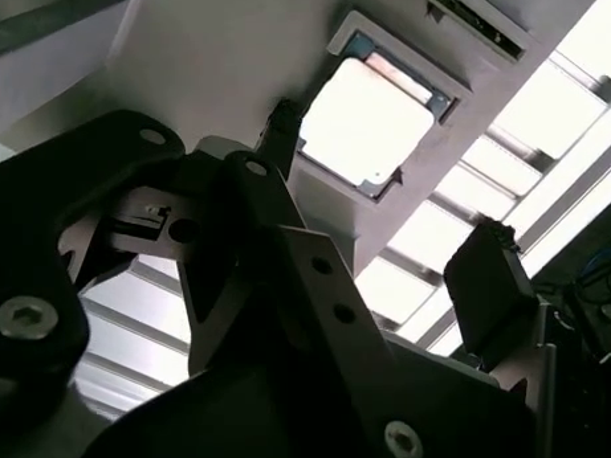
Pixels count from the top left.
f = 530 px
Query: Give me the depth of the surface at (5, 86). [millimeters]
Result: I'd estimate 141 mm.
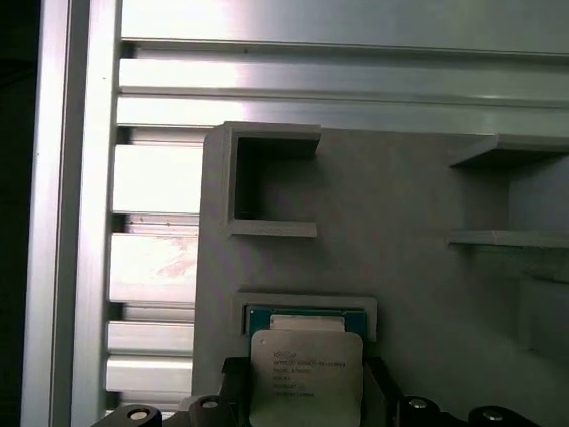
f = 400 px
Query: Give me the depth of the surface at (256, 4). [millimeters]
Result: I'd estimate 183 mm.
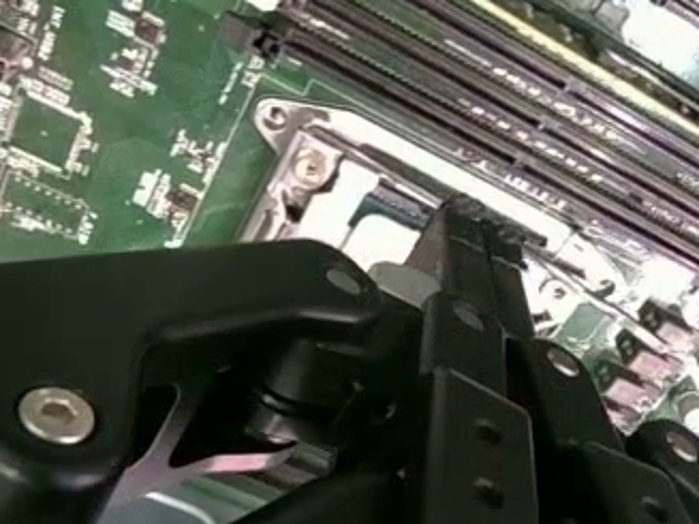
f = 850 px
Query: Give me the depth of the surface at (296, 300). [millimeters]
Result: I'd estimate 104 mm.
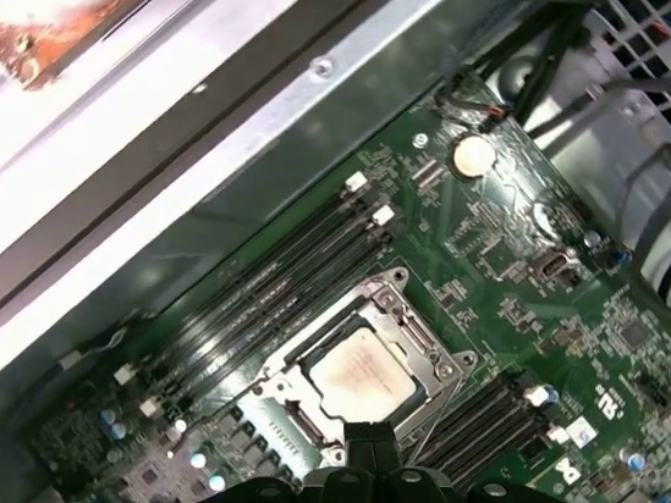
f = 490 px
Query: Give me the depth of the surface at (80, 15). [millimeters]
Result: I'd estimate 264 mm.
